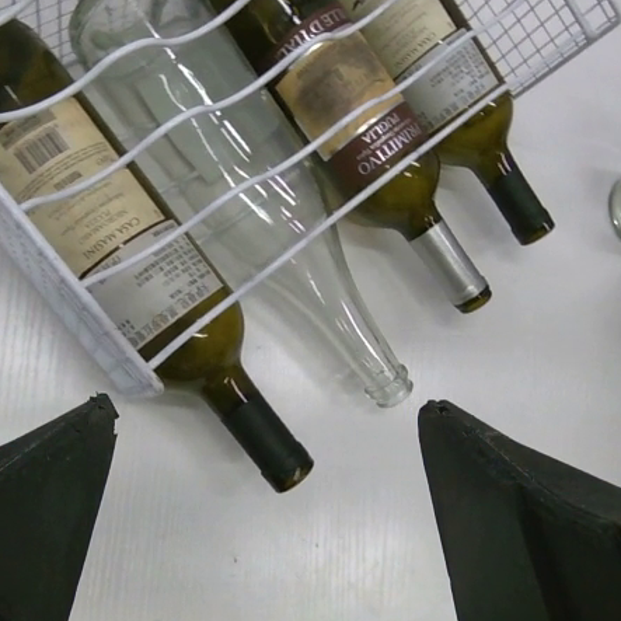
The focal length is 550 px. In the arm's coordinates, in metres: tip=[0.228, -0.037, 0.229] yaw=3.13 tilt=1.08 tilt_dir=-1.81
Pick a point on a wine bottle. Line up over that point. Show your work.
Wine bottle: pixel (339, 74)
Going straight down, the gripper lands at: (154, 422)
Error right in the picture ≈ 0.094 m
Error up in the picture ≈ 0.211 m
Picture right, in the arm's axes = (cos(yaw), sin(yaw)) = (cos(3.13), sin(3.13)) = (-1.000, 0.012)
Picture up, in the arm's axes = (-sin(yaw), cos(yaw)) = (-0.012, -1.000)
Move = error right × picture right + error up × picture up = 0.094 × (-1.000, 0.012) + 0.211 × (-0.012, -1.000) = (-0.097, -0.210) m
New position = tip + move = (0.228, -0.037) + (-0.097, -0.210) = (0.131, -0.247) m
Distance to move = √((-0.097)² + (-0.210)²) = 0.231 m
Lined up before moving (within 0.02 m)? 0.231 ≥ 0.02, so no
